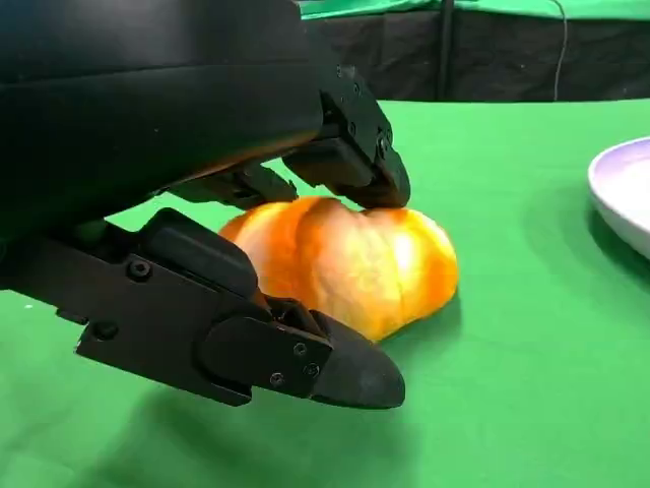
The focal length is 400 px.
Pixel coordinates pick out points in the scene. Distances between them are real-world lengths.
What's the as-the-crow-flies distance from the point at [426, 163] to the point at [47, 108]? Use a full sentence. -> The distance of the point at [426, 163] from the point at [47, 108] is about 29.6 cm.
Work out how far the point at [60, 380] is from the camera's viewpoint. Use a full sentence. -> By my estimate, the point at [60, 380] is 15.7 cm from the camera.
Distance of the point at [142, 112] from camera < 10 cm? Yes or no? -> yes
